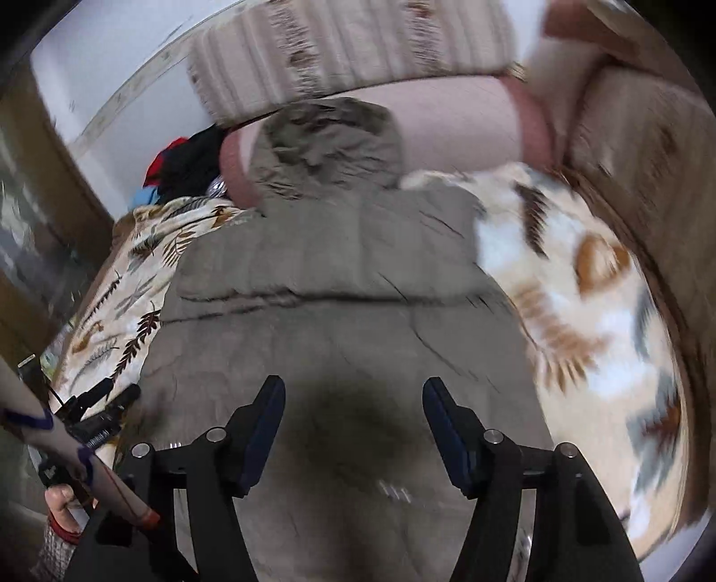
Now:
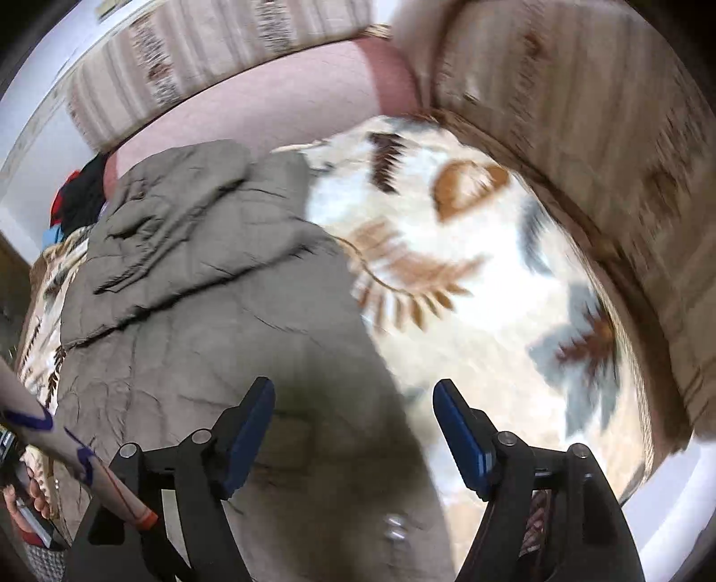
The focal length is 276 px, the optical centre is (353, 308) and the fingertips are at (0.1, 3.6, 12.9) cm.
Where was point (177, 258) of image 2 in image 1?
[348, 256]
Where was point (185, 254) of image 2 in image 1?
[357, 255]
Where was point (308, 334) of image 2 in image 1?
[490, 384]
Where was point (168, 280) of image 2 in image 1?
[333, 275]
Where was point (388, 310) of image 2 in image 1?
[540, 371]
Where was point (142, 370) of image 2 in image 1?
[281, 366]
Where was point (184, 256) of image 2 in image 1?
[356, 257]
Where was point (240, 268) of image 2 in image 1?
[416, 295]
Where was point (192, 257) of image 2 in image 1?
[366, 262]
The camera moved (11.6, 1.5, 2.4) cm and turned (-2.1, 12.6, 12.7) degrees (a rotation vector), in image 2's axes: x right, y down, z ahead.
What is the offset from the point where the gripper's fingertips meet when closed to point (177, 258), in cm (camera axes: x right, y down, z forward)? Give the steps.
Match in image 1: (348, 256)
Lens distortion: too large to triangulate
Depth ≈ 25.0 cm
Right of the camera ≈ -19.0 cm
Down from the camera ≈ -5.4 cm
Offset = (right, down, depth) - fingertips = (-19.0, -5.4, 25.0) - (0.1, 3.6, 12.9) = (-19.1, -9.0, 12.1) cm
Would closing now pinch that exact spot? no
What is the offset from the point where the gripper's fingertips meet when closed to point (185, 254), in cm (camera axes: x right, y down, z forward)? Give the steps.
Match in image 1: (357, 255)
Lens distortion: too large to triangulate
Depth ≈ 25.0 cm
Right of the camera ≈ -18.0 cm
Down from the camera ≈ -5.7 cm
Offset = (right, down, depth) - fingertips = (-18.0, -5.7, 25.0) - (0.1, 3.6, 12.9) = (-18.1, -9.3, 12.1) cm
Would closing now pinch that exact spot? no
